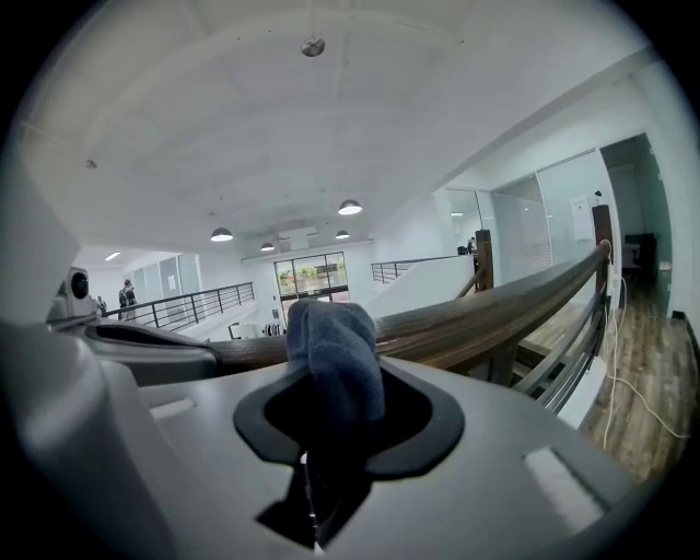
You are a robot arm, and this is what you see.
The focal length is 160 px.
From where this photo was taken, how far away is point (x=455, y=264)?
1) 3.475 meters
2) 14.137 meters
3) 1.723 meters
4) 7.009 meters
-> 3) 1.723 meters
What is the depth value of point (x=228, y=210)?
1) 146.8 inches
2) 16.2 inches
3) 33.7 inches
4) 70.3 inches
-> 1) 146.8 inches
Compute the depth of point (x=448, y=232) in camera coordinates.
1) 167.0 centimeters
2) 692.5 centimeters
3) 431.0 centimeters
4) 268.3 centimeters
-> 4) 268.3 centimeters
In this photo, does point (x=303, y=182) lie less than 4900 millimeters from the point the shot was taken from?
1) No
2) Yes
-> 2) Yes
